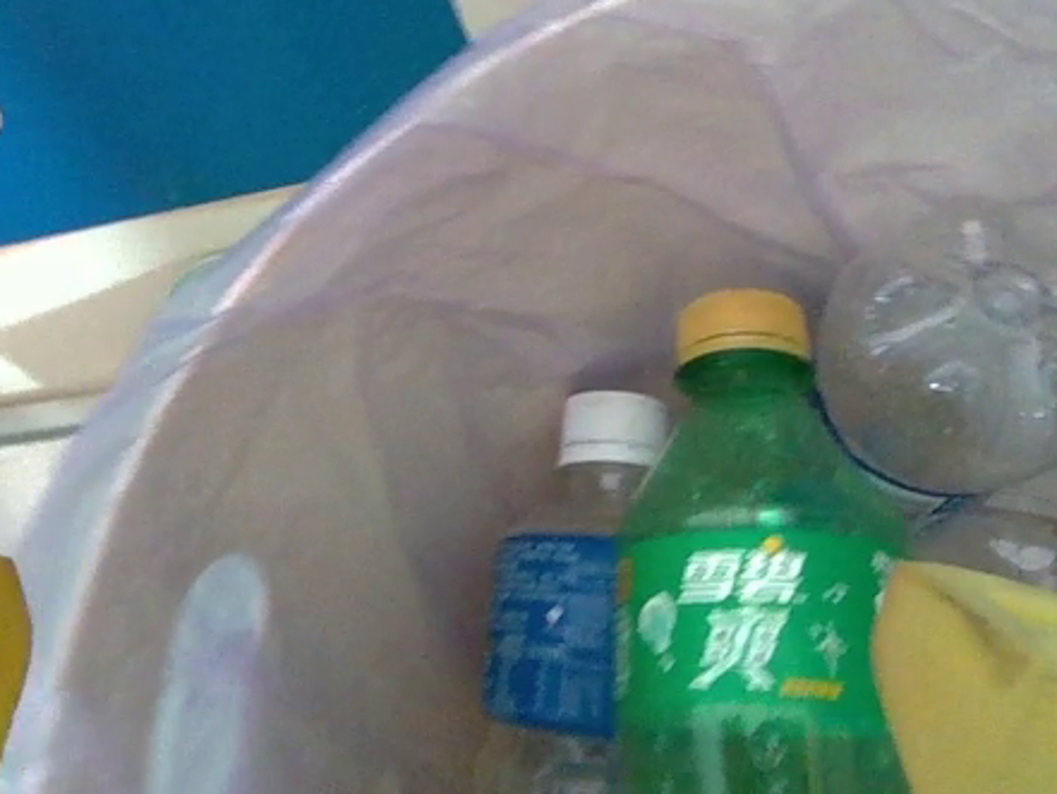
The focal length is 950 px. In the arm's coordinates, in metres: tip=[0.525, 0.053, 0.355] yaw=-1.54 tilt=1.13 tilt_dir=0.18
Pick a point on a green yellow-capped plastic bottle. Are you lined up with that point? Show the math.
Green yellow-capped plastic bottle: at (760, 545)
Spot straight below the gripper: (628, 776)
Error right in the picture: about 0.032 m
Error up in the picture: about 0.035 m
Picture right, in the arm's axes = (cos(yaw), sin(yaw)) = (cos(-1.54), sin(-1.54)) = (0.031, -1.000)
Picture up, in the arm's axes = (-sin(yaw), cos(yaw)) = (1.000, 0.031)
Move = error right * picture right + error up * picture up = 0.032 * (0.031, -1.000) + 0.035 * (1.000, 0.031) = (0.036, -0.031) m
Target = tip + move = (0.525, 0.053) + (0.036, -0.031) = (0.561, 0.022) m
Length of the move = sqrt(0.036^2 + (-0.031)^2) = 0.048 m
Lined up (within 0.02 m)? 0.048 >= 0.02, so no
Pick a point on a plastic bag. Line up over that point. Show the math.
Plastic bag: at (260, 550)
Spot straight below the gripper: (628, 776)
Error right in the picture: about -0.065 m
Error up in the picture: about 0.039 m
Picture right, in the arm's axes = (cos(yaw), sin(yaw)) = (cos(-1.54), sin(-1.54)) = (0.031, -1.000)
Picture up, in the arm's axes = (-sin(yaw), cos(yaw)) = (1.000, 0.031)
Move = error right * picture right + error up * picture up = -0.065 * (0.031, -1.000) + 0.039 * (1.000, 0.031) = (0.037, 0.066) m
Target = tip + move = (0.525, 0.053) + (0.037, 0.066) = (0.562, 0.119) m
Length of the move = sqrt(0.037^2 + 0.066^2) = 0.076 m
Already lined up (within 0.02 m)? 0.076 >= 0.02, so no
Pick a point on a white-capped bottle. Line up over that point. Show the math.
White-capped bottle: at (547, 689)
Spot straight below the gripper: (628, 776)
Error right in the picture: about -0.022 m
Error up in the picture: about 0.025 m
Picture right, in the arm's axes = (cos(yaw), sin(yaw)) = (cos(-1.54), sin(-1.54)) = (0.031, -1.000)
Picture up, in the arm's axes = (-sin(yaw), cos(yaw)) = (1.000, 0.031)
Move = error right * picture right + error up * picture up = -0.022 * (0.031, -1.000) + 0.025 * (1.000, 0.031) = (0.024, 0.023) m
Target = tip + move = (0.525, 0.053) + (0.024, 0.023) = (0.549, 0.076) m
Length of the move = sqrt(0.024^2 + 0.023^2) = 0.033 m
Already lined up (within 0.02 m)? 0.033 >= 0.02, so no
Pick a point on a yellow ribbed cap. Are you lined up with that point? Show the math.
Yellow ribbed cap: at (734, 317)
Spot straight below the gripper: (628, 776)
Error right in the picture: about 0.036 m
Error up in the picture: about 0.091 m
Picture right, in the arm's axes = (cos(yaw), sin(yaw)) = (cos(-1.54), sin(-1.54)) = (0.031, -1.000)
Picture up, in the arm's axes = (-sin(yaw), cos(yaw)) = (1.000, 0.031)
Move = error right * picture right + error up * picture up = 0.036 * (0.031, -1.000) + 0.091 * (1.000, 0.031) = (0.092, -0.033) m
Target = tip + move = (0.525, 0.053) + (0.092, -0.033) = (0.617, 0.020) m
Length of the move = sqrt(0.092^2 + (-0.033)^2) = 0.098 m
Lined up (within 0.02 m)? 0.098 >= 0.02, so no
